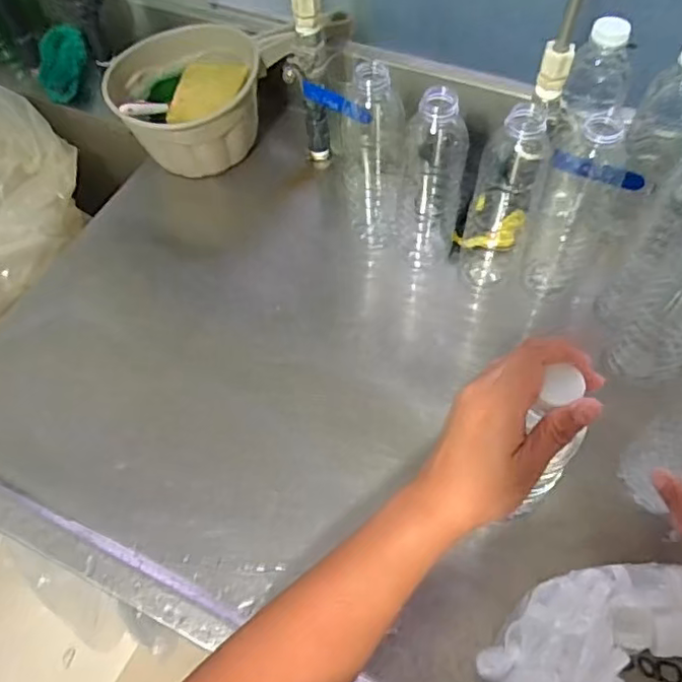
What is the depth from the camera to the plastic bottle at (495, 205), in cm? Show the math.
Opposite edges: (534, 101), (471, 284)
Real size parallel to the image plane ≈ 18.2 cm
Apparent size = √((534 - 471)² + (284 - 101)²) = 194 px
Focal length ≈ 610 px
Distance from the camera = focal length × real size / apparent size = 610 × 18.2 / 194 = 57.2 cm
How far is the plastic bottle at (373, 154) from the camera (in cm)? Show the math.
Opposite edges: (382, 63), (367, 247)
Real size parallel to the image plane ≈ 18.6 cm
Apparent size = √((382 - 367)² + (247 - 63)²) = 185 px
Distance from the camera = focal length × real size / apparent size = 610 × 18.6 / 185 = 61.3 cm
